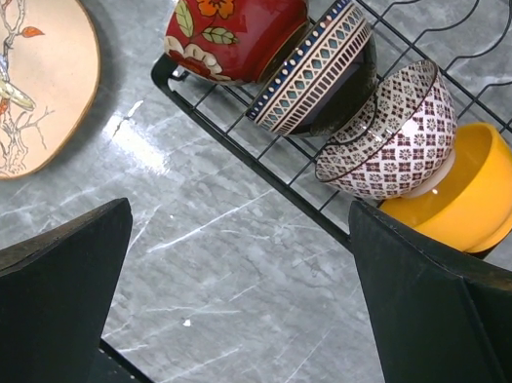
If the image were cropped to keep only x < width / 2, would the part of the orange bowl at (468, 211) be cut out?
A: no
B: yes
B: yes

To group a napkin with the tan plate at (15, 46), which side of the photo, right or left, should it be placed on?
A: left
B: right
A: left

